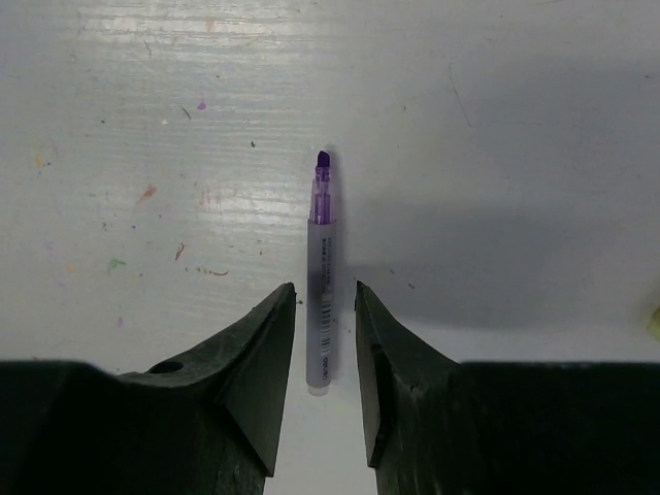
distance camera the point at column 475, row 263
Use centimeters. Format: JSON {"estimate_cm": 16.0}
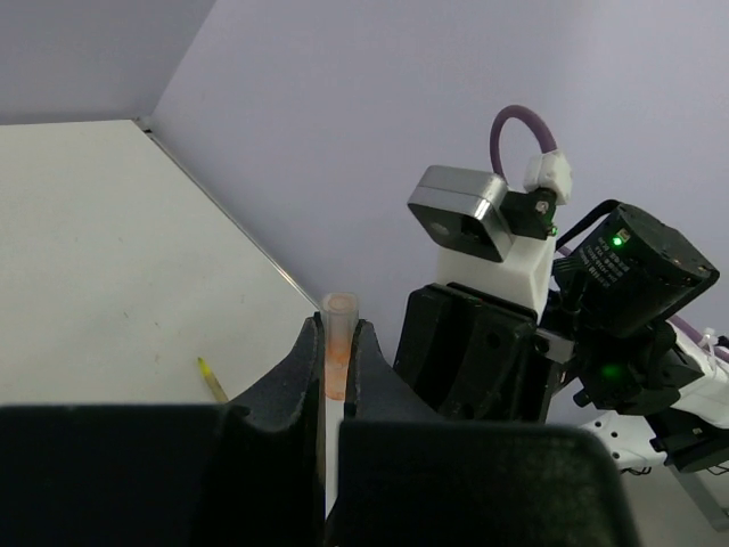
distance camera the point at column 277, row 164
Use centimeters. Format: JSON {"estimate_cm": 78.1}
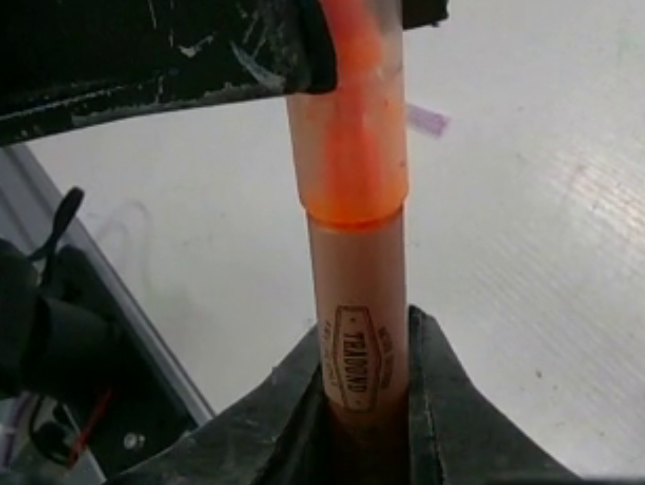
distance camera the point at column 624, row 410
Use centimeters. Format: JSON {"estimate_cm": 38.5}
